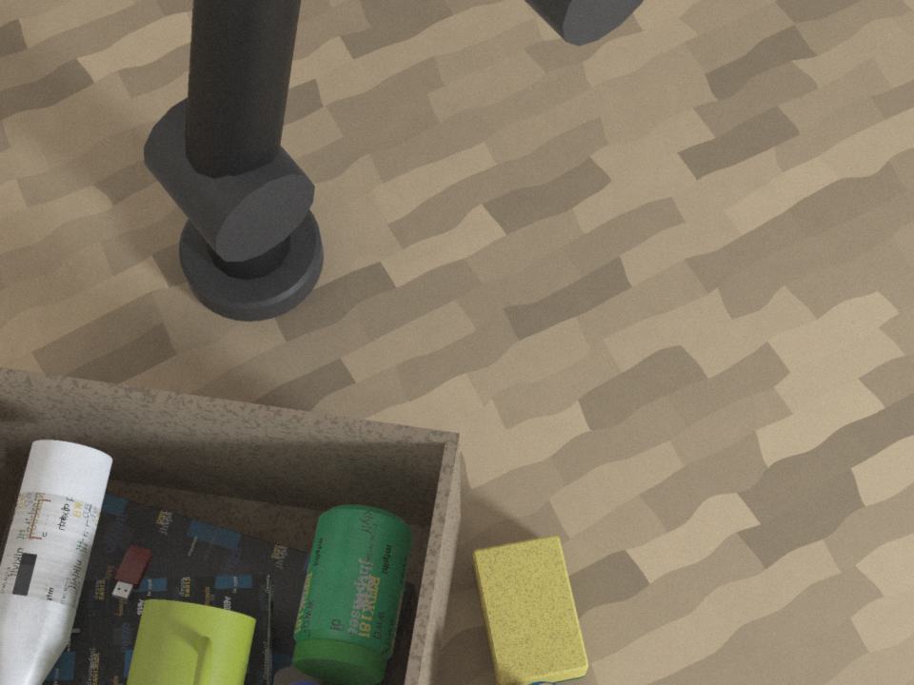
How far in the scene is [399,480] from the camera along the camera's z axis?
43.65 inches

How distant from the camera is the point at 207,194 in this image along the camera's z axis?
1.13 meters

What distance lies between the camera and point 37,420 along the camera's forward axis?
43.73 inches

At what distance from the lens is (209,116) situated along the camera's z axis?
1.07 metres

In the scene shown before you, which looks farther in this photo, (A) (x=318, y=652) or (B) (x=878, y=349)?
(B) (x=878, y=349)

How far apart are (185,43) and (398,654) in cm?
66.9

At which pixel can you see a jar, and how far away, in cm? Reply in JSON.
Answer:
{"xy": [352, 595], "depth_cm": 99.5}

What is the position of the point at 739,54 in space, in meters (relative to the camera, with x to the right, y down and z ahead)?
(0.288, -0.294, 1.419)

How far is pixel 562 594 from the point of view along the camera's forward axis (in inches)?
45.22

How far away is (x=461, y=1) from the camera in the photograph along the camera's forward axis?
144.9 centimetres

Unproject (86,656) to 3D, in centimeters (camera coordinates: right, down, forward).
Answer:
(-27.5, 23.3, 103.1)

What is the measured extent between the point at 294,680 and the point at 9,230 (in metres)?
0.57

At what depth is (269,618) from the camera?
1.07 m

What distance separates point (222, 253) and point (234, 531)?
244mm

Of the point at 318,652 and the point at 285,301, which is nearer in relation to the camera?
the point at 318,652

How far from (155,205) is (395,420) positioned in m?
0.33

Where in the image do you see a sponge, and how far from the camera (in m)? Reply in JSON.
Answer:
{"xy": [529, 613], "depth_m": 1.142}

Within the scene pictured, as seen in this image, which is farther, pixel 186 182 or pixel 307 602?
pixel 186 182

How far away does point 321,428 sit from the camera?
1.03 meters
